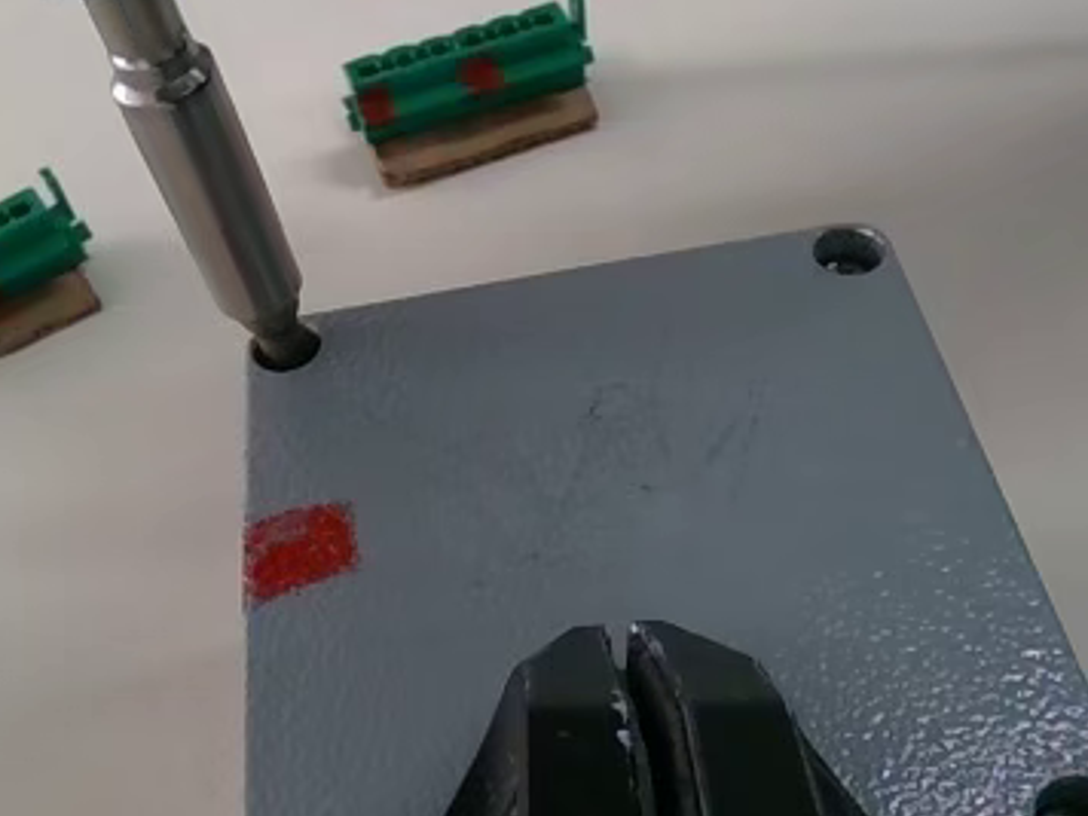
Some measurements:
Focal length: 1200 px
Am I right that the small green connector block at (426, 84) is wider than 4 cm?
no
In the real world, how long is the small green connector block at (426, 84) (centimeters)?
around 4.9 cm
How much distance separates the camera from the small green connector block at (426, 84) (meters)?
The camera is 0.227 m from the small green connector block at (426, 84).
